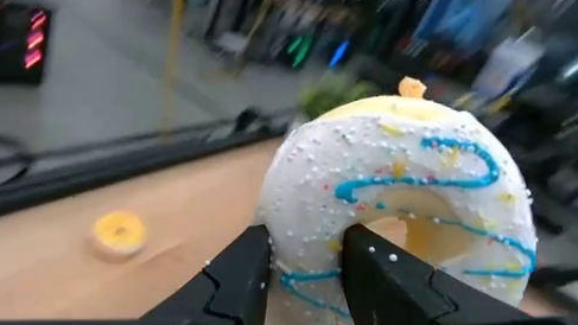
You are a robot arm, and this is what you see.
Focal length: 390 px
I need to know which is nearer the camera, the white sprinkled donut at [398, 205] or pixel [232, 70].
The white sprinkled donut at [398, 205]
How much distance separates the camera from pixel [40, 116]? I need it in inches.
80.9 in
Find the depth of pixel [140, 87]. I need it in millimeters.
2951 mm
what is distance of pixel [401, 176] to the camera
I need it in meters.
0.097 m
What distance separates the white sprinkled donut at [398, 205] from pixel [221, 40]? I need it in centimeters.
478.2 cm
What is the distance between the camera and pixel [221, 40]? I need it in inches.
180.1 in
